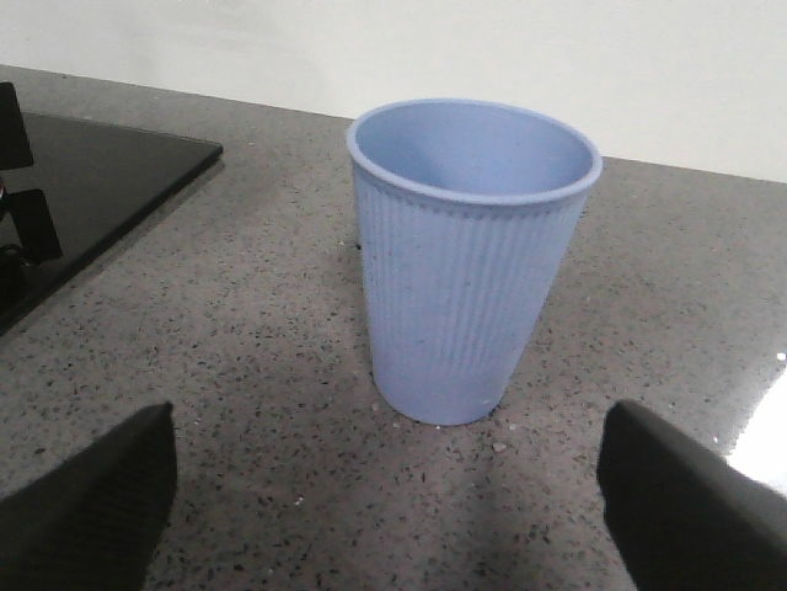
Relative to where the hand is now, is the pale blue ribbed cup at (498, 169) left or right?
Answer:
right
How far ahead of your fingertips is the pale blue ribbed cup, counting only the way the gripper faces, in inches? Number only.
Answer:
4.9
In the gripper's camera frame: up or down to point at the pale blue ribbed cup?
Answer:
up
